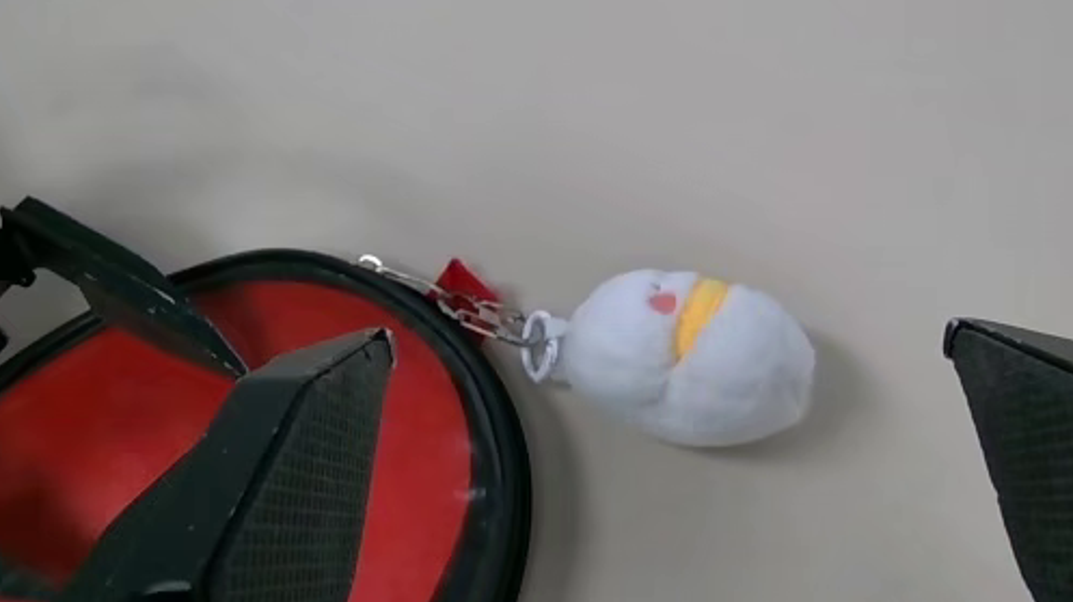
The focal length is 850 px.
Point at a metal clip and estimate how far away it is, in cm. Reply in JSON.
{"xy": [486, 318], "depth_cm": 26.1}
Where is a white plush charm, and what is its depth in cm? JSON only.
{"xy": [691, 357], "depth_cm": 22.4}
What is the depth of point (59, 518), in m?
0.234
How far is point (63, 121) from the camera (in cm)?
34.9
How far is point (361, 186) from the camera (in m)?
0.310
